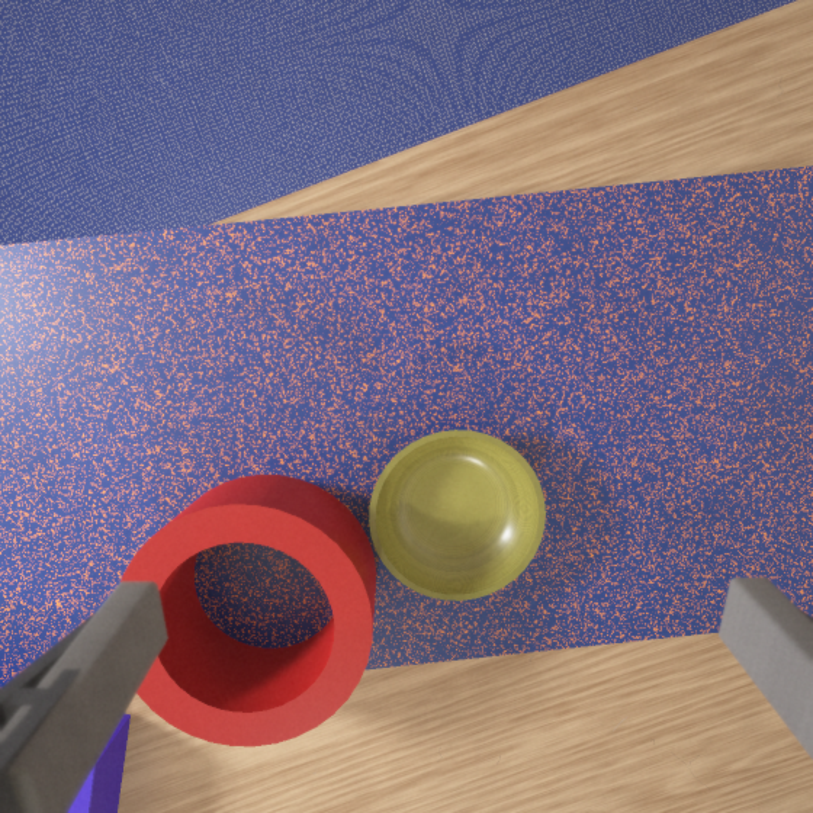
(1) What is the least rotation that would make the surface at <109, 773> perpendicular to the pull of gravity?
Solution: 90°
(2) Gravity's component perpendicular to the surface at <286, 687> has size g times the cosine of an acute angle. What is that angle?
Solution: 90°
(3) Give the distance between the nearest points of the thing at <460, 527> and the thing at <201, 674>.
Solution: 5 millimetres
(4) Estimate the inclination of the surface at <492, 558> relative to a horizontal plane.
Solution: 47°
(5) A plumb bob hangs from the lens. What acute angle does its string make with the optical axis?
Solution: 8°
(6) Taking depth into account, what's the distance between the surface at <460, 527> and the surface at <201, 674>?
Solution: 136 millimetres
